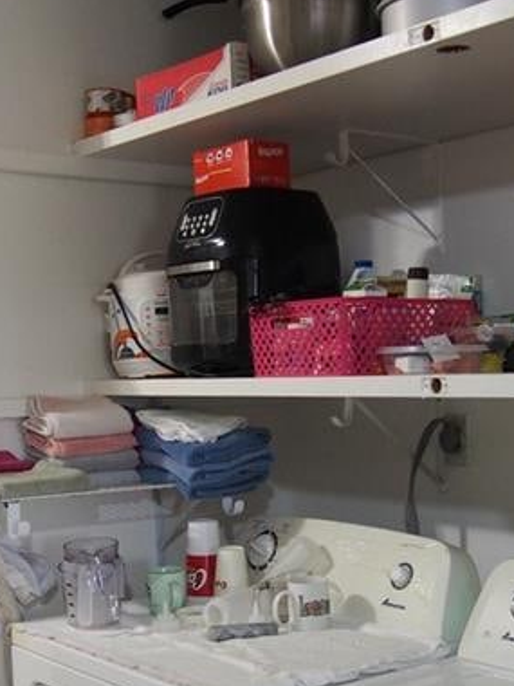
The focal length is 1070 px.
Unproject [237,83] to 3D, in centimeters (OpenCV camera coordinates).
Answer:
(-4, -49, 213)

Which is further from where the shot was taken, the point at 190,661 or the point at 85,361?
the point at 85,361

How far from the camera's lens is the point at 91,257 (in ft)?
8.19

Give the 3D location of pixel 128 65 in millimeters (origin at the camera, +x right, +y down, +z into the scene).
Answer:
(-300, -641, 2591)

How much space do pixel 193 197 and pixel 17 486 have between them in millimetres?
692

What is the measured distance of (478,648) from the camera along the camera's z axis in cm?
179

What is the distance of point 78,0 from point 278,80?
77 centimetres

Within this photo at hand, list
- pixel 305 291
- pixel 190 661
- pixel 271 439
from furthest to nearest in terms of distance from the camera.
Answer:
pixel 271 439 > pixel 305 291 > pixel 190 661

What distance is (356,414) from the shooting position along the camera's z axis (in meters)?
2.47

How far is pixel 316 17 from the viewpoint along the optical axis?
78.7 inches

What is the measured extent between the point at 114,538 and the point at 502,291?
1.00 metres

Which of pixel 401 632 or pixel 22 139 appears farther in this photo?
pixel 22 139

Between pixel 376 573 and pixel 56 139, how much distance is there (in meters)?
1.20

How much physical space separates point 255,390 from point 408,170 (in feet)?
2.21

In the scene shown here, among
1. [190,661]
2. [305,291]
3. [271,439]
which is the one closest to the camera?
[190,661]

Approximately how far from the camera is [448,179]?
231 cm

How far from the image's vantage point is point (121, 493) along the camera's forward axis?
2.41m

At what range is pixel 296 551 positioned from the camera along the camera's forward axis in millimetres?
2166

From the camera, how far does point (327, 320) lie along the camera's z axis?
1906mm

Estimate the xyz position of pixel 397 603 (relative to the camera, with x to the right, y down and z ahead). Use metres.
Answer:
(0.26, 0.48, 1.95)

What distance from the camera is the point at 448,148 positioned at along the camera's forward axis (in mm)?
2312

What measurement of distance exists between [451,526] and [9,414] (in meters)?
0.99

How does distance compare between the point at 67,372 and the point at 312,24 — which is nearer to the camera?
the point at 312,24
